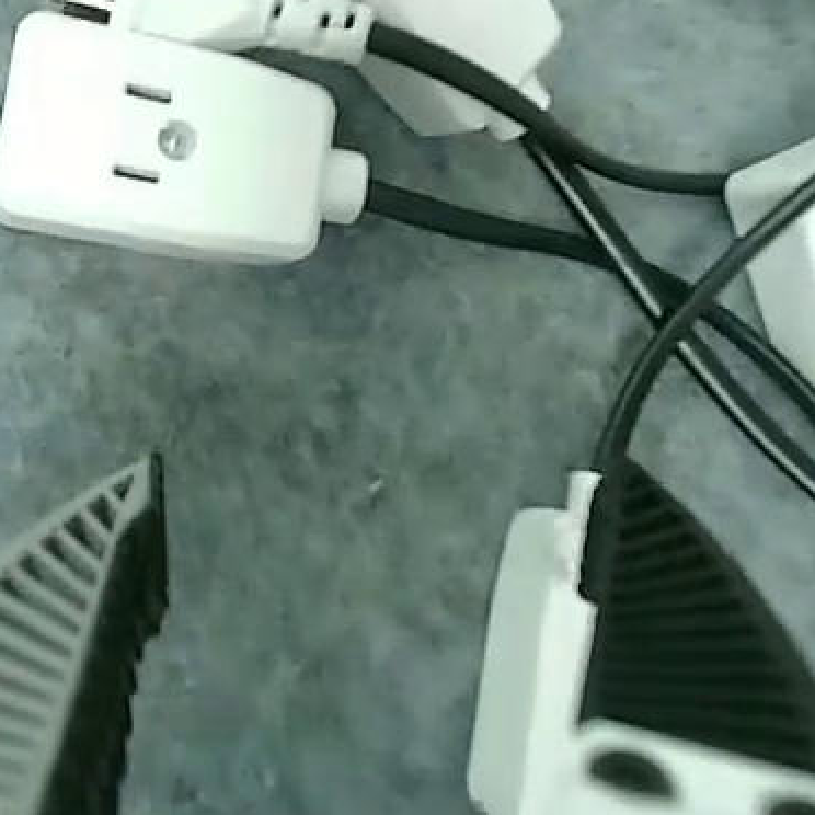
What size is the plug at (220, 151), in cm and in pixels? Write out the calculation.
Real span ~ 5.6 cm
Edge pixels: (3, 115), (366, 176)
Span in the image = sqrt((366 - 3)**2 + (176 - 115)**2) = 368 px
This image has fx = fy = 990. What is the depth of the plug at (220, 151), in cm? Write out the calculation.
Depth = focal length * real span / span in the image = 990 * 5.6 / 368 = 15.1 cm
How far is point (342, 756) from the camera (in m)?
0.161
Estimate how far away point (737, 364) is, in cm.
19.2
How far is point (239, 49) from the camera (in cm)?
15.6
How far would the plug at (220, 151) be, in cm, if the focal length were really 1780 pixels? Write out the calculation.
Depth = focal length * real span / span in the image = 1780 * 5.6 / 368 = 27.1 cm
